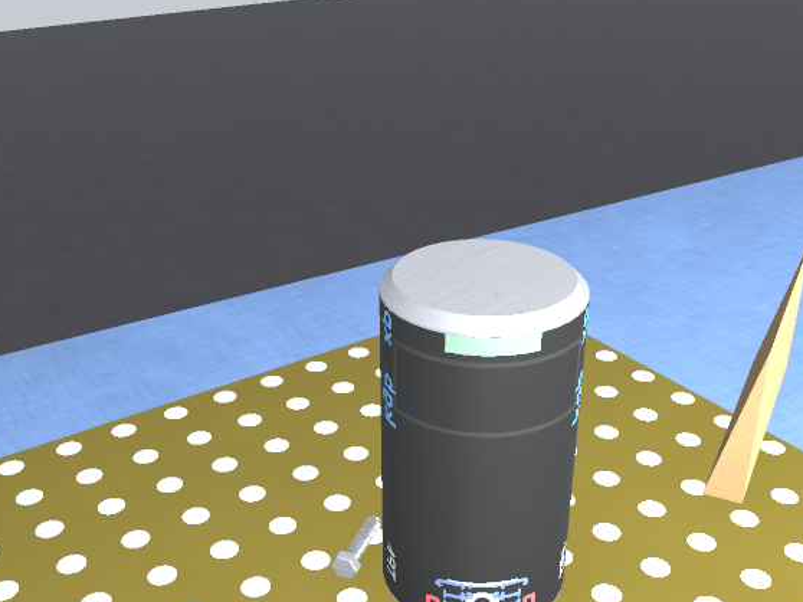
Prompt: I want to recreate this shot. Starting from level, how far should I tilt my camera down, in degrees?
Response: 26

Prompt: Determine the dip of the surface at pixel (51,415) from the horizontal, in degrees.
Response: 0

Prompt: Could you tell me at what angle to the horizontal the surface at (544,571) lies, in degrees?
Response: 90

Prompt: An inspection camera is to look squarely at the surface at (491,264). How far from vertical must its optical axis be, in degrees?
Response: 0

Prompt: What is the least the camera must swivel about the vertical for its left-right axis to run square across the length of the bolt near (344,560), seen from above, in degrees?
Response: 21

